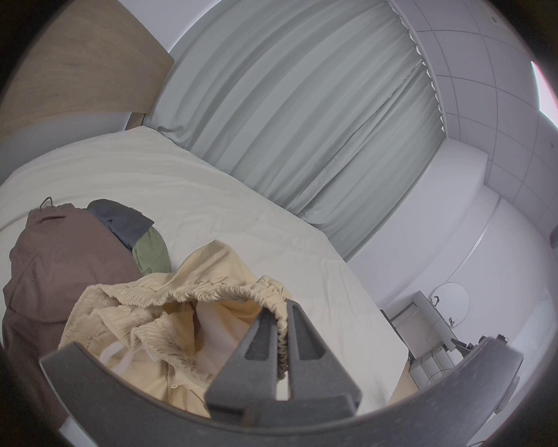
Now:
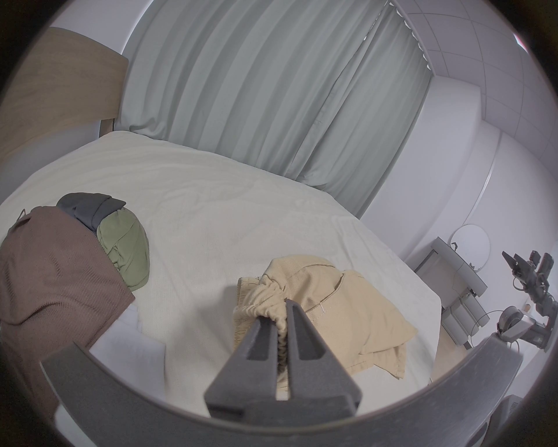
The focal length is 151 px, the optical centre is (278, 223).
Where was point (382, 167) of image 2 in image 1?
[378, 217]
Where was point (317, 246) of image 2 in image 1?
[303, 289]
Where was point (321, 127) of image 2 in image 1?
[331, 172]
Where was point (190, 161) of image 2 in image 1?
[208, 181]
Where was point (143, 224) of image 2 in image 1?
[166, 245]
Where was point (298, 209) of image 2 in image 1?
[294, 248]
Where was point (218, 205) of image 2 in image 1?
[229, 236]
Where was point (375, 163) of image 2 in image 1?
[373, 213]
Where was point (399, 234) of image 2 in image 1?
[382, 282]
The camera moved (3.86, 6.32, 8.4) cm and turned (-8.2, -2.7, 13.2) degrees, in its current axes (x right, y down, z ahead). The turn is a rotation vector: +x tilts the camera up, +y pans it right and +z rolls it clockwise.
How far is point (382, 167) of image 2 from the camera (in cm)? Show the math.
Same point in image 1: (378, 217)
Lens distortion: too large to triangulate
Estimated depth ≈ 161.7 cm
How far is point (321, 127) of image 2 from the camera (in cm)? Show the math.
Same point in image 1: (331, 172)
Lens distortion: too large to triangulate
Estimated depth ≈ 108.9 cm
